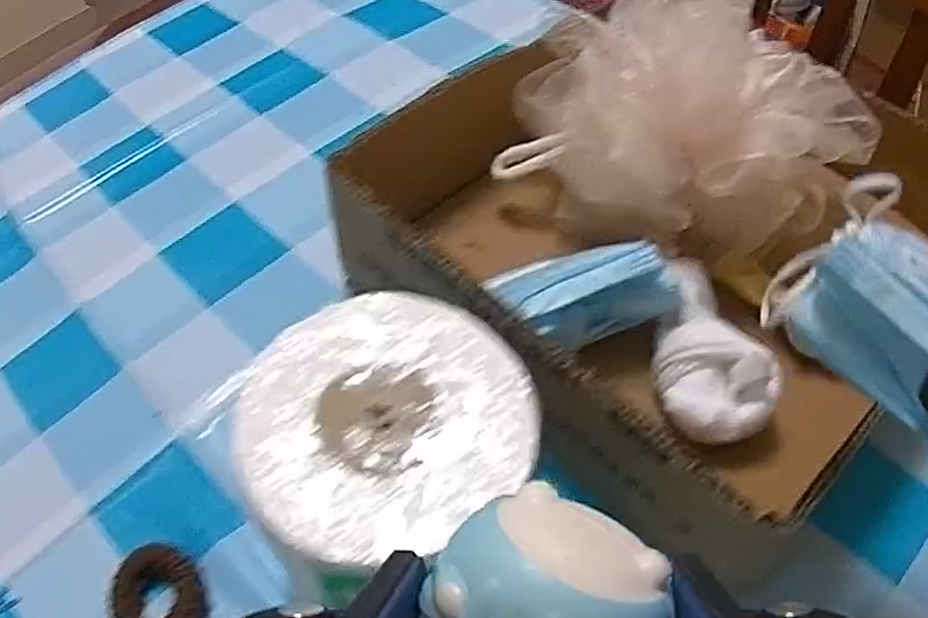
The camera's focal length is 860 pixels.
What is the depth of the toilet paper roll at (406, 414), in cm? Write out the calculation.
Real span ≈ 9.9 cm
Endpoints: (249, 505), (512, 353)
Apparent span = sqrt((512 - 249)^2 + (505 - 353)^2) = 304 px
Distance = focal length * real span / apparent span = 860 * 9.9 / 304 = 28.0 cm
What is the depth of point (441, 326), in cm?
28.9
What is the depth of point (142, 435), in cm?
36.9
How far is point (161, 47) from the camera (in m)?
0.557
